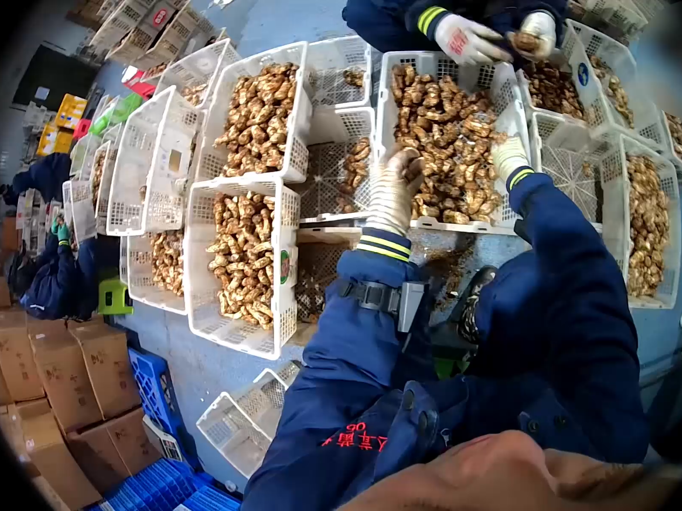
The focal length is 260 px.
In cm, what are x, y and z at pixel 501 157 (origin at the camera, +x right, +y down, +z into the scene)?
(33.1, -20.6, 44.1)

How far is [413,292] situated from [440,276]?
552mm

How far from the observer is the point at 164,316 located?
127.4 centimetres

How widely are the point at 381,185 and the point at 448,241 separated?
1.812 ft

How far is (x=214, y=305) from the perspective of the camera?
80.8 cm

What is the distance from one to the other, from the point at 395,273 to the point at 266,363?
0.920 metres

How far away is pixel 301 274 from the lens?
953 millimetres

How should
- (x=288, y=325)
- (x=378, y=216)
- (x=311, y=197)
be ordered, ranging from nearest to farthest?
(x=378, y=216)
(x=288, y=325)
(x=311, y=197)

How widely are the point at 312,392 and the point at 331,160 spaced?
2.661 ft

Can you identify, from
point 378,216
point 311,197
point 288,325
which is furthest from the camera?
point 311,197

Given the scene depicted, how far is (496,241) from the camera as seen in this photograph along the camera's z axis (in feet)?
2.481

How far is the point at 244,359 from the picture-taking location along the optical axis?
1091 mm

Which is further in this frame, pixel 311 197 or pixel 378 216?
pixel 311 197

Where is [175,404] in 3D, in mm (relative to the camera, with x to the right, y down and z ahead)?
(-1145, 1008, 1287)

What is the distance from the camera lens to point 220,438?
2.586 ft

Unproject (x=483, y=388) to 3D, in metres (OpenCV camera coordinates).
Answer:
(0.176, 0.169, 0.261)

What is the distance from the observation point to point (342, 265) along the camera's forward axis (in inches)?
13.96

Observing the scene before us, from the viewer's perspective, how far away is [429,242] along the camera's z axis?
2.702 feet

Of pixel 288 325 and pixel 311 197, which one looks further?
pixel 311 197

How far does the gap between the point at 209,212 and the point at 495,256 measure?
0.958m

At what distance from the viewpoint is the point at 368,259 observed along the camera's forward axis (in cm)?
33.5

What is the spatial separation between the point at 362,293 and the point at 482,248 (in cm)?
63.3
